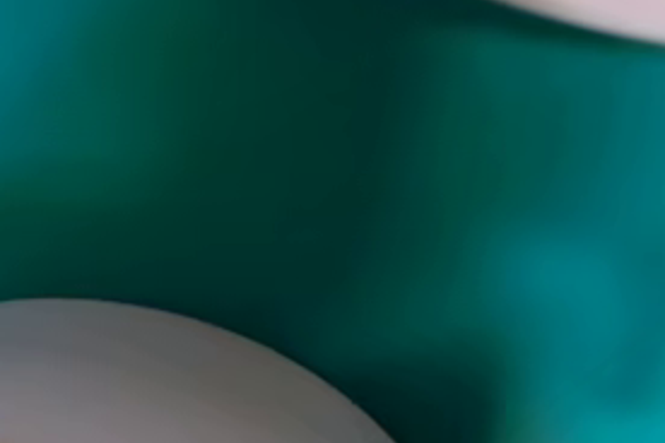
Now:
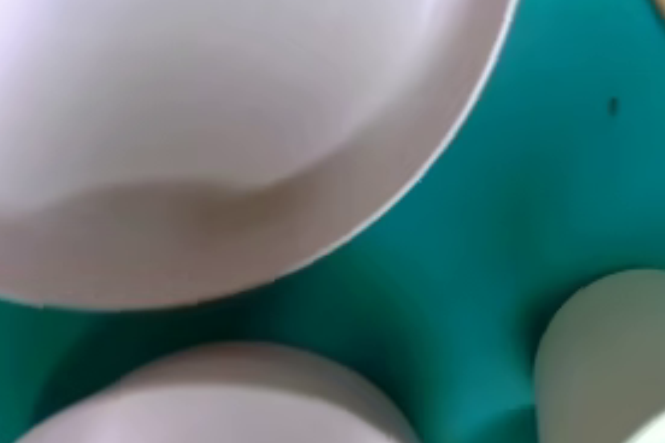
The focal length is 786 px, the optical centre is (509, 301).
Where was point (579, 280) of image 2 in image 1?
out of view
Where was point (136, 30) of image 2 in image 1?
out of view
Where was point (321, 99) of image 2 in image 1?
out of view
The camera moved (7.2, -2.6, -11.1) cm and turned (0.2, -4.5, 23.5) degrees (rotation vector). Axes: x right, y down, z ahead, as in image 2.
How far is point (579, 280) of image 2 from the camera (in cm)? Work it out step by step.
Same point in image 1: out of view, so can't triangulate
Depth by eye ≈ 21.4 cm
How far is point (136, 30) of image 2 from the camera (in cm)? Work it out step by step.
Same point in image 1: out of view, so can't triangulate
Depth by eye ≈ 17.7 cm
